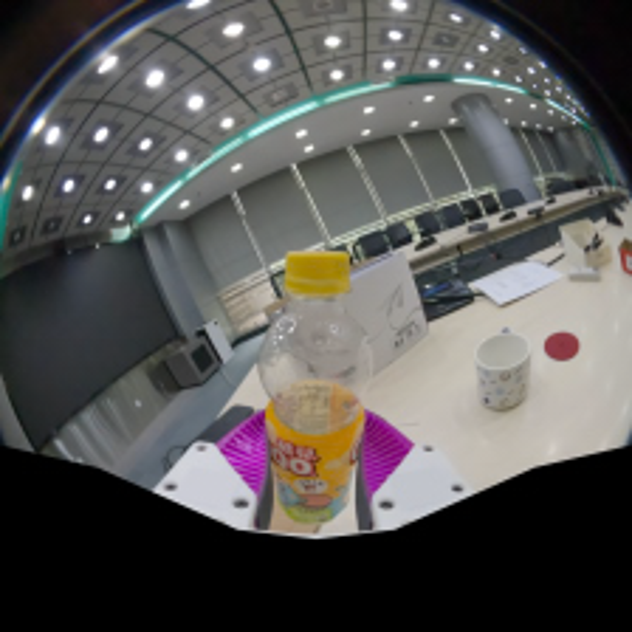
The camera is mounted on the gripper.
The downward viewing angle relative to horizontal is 13 deg.
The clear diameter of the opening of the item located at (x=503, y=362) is 0.089m.
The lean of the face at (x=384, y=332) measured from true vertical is 3 deg.
